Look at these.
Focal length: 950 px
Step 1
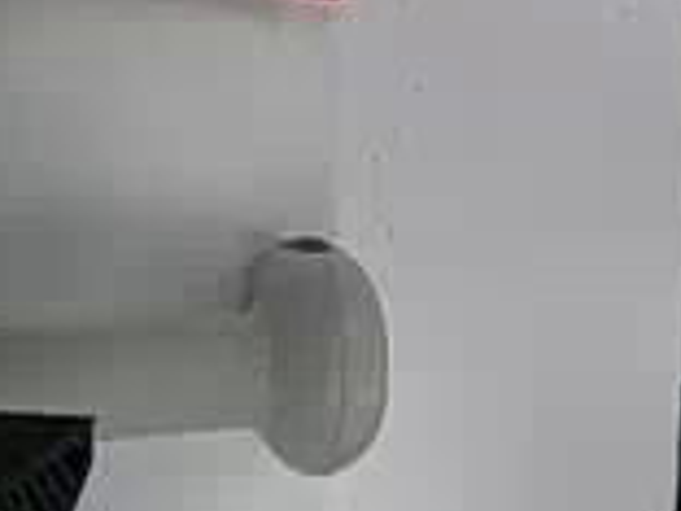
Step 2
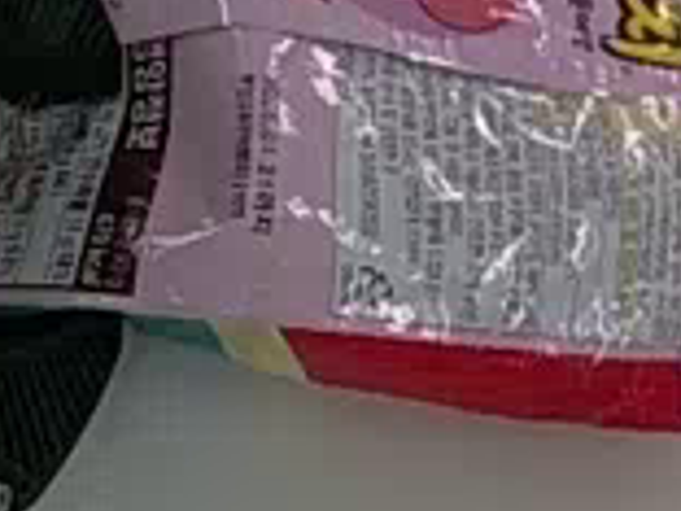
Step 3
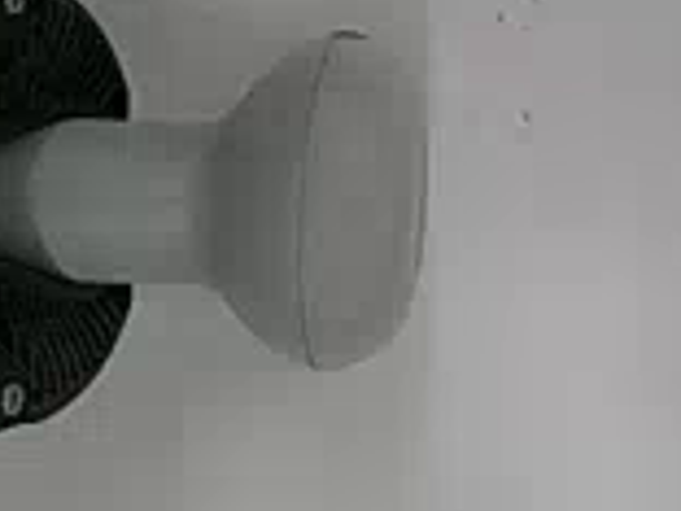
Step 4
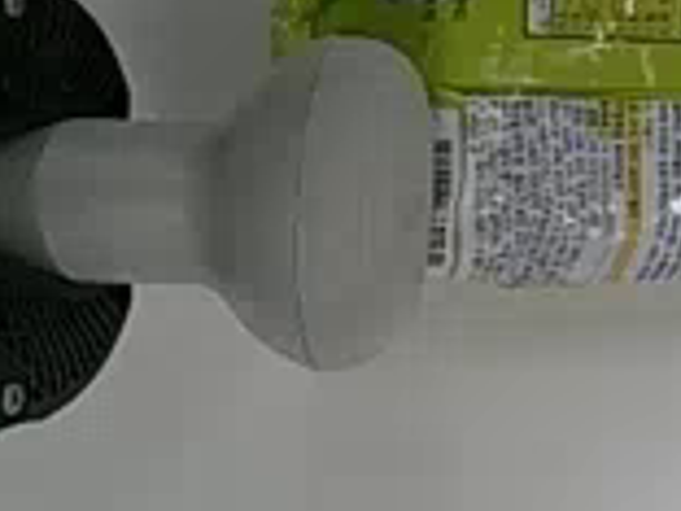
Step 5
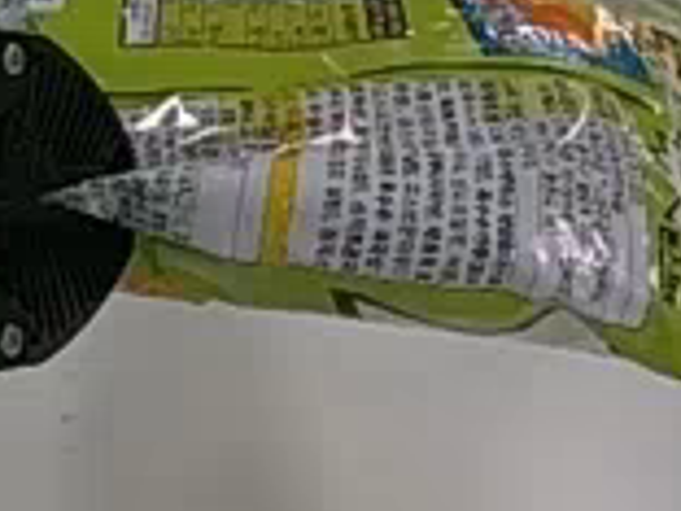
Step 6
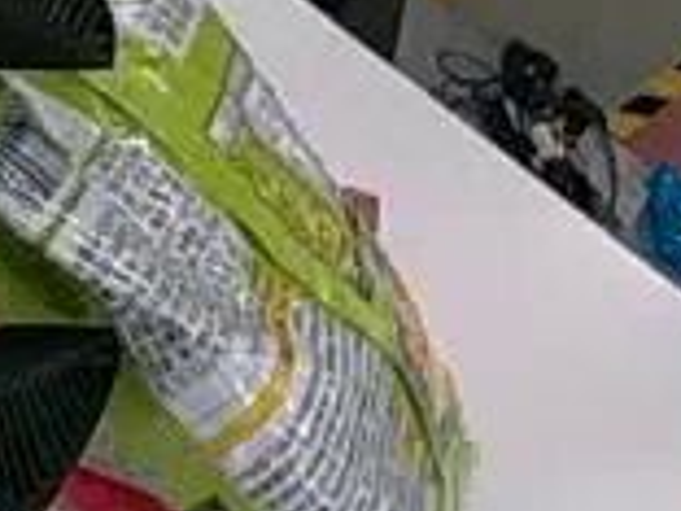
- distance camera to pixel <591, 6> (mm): 2197
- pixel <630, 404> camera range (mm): 525
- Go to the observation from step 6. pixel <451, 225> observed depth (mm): 504
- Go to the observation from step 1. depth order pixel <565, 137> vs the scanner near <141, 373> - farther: pixel <565, 137>
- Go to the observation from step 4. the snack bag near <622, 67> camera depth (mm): 265
